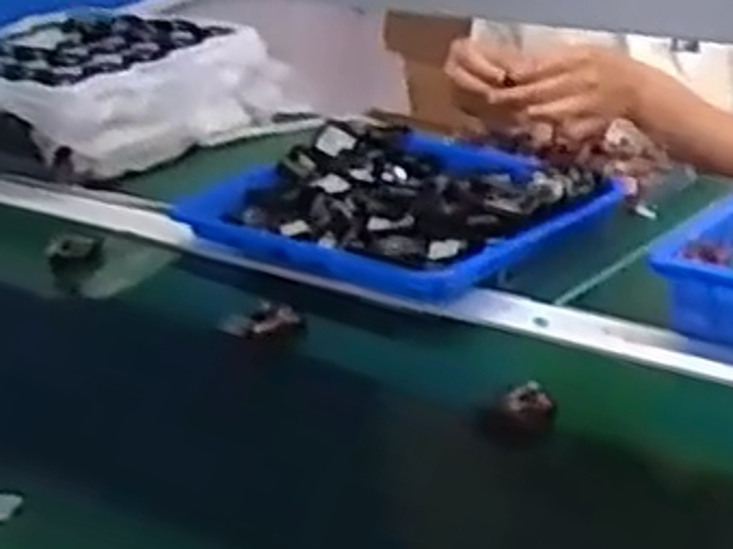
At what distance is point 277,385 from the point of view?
1.680m

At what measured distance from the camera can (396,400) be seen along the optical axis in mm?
1824

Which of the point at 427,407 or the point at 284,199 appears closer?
the point at 284,199

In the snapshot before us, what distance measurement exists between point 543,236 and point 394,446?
30.18 inches

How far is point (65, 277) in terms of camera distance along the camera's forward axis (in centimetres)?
133.2

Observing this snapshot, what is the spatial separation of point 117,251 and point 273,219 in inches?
7.38

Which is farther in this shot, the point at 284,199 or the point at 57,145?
the point at 57,145

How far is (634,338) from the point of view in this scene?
1.049m

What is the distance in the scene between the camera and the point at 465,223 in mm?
1180

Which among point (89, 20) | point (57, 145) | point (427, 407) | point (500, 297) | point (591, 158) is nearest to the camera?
point (500, 297)

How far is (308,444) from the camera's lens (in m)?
1.769

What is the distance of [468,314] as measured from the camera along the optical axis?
1076mm

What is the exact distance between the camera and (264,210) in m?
1.295

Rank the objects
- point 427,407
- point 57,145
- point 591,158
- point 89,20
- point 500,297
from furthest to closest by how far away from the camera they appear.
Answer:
point 427,407 → point 89,20 → point 57,145 → point 591,158 → point 500,297

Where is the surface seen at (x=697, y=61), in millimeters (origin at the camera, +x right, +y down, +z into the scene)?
(290, -187, 1294)

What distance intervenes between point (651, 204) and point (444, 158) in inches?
7.92

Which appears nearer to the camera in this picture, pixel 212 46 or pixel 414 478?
pixel 212 46

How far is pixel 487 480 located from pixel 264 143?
63.7 centimetres

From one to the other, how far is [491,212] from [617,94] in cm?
16.8

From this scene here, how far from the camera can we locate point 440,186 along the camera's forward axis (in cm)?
121.9

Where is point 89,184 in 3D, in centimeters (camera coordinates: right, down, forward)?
(-26.2, -8.6, 147.2)

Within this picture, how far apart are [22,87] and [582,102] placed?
59.2 centimetres

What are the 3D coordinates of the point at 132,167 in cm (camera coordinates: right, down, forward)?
(-22.4, -10.4, 148.7)
